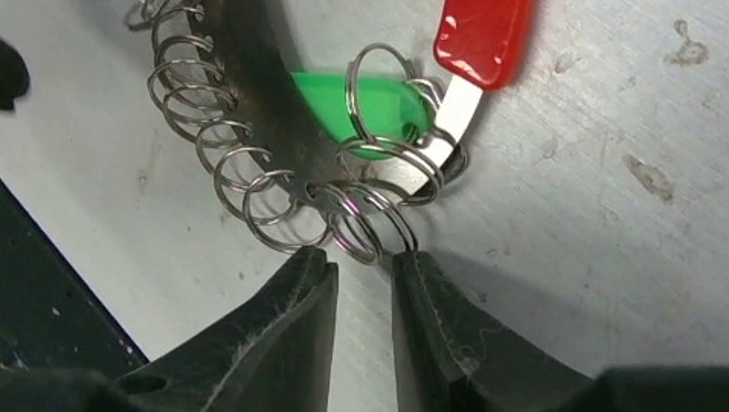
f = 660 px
(1) Who's farther from the camera here, the surface at (476,162) or the surface at (479,368)?
A. the surface at (476,162) B. the surface at (479,368)
Solution: A
(2) distance camera the surface at (516,290)
A. 5.6 inches B. 3.4 inches C. 9.3 inches D. 15.5 inches
Solution: A
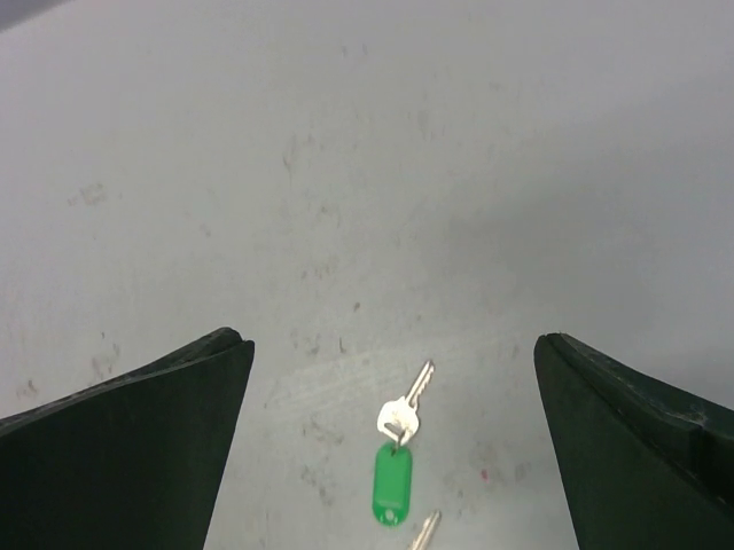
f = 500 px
(3) Who's farther from the camera here, the surface at (611,507) or the surface at (177,156)?
A. the surface at (611,507) B. the surface at (177,156)
Solution: B
(4) distance camera the surface at (112,497)
A. 3.2 inches B. 6.8 inches C. 14.3 inches D. 30.4 inches
Solution: A
